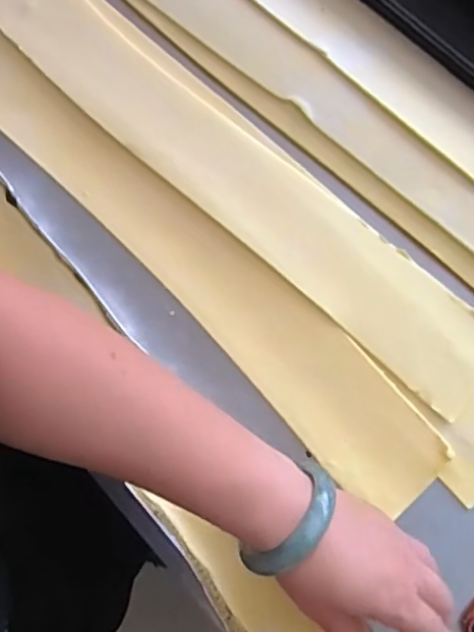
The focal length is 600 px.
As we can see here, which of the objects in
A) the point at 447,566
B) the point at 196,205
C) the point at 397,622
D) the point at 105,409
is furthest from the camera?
the point at 196,205

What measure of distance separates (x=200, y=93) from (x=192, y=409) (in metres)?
0.318

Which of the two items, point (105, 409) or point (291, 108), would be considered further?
point (291, 108)

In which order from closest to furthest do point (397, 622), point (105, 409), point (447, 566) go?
1. point (105, 409)
2. point (397, 622)
3. point (447, 566)

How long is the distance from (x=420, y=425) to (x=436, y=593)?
0.380ft

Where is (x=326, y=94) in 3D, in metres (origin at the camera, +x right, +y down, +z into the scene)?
(0.081, -0.202, 0.522)

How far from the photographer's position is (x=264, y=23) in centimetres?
54.6

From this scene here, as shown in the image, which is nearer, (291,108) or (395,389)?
(395,389)

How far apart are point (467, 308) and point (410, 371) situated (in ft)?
0.236

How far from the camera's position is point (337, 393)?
46.9 centimetres

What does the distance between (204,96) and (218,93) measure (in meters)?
0.013

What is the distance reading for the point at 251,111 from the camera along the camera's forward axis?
524 mm

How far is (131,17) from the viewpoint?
565 mm

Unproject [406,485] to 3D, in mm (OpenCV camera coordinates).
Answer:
(127, 125, 444)

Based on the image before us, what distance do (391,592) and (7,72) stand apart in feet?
1.753

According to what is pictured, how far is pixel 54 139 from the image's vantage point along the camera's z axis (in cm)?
54.6

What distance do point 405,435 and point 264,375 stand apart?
0.387 feet

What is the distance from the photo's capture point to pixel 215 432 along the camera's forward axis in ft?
1.089

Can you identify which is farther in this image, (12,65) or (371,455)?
(12,65)

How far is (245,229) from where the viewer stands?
50.5 centimetres

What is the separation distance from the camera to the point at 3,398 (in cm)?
29.9

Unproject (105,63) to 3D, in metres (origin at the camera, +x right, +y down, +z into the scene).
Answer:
(-0.118, -0.230, 0.539)

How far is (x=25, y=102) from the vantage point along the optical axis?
1.819ft
